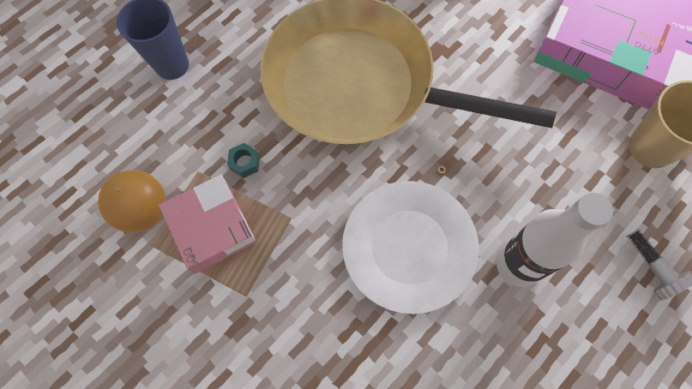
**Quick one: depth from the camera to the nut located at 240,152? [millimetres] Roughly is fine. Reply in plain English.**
Looking through the camera, the nut located at 240,152 is about 718 mm away.

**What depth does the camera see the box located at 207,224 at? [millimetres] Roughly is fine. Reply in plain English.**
The distance between the lens and the box located at 207,224 is 580 mm.

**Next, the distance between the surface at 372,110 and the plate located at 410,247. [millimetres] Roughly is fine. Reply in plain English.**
Measured point to point, the surface at 372,110 and the plate located at 410,247 are 205 mm apart.

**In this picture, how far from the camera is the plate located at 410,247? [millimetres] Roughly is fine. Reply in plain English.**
The plate located at 410,247 is at a depth of 674 mm.

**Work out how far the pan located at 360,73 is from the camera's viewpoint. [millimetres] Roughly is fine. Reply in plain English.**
Judging by eye, the pan located at 360,73 is 764 mm from the camera.

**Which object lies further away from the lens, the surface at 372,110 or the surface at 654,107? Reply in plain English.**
Between the surface at 372,110 and the surface at 654,107, the more distant from the lens is the surface at 372,110.

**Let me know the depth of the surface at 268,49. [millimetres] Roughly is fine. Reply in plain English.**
In camera coordinates, the surface at 268,49 has a depth of 738 mm.

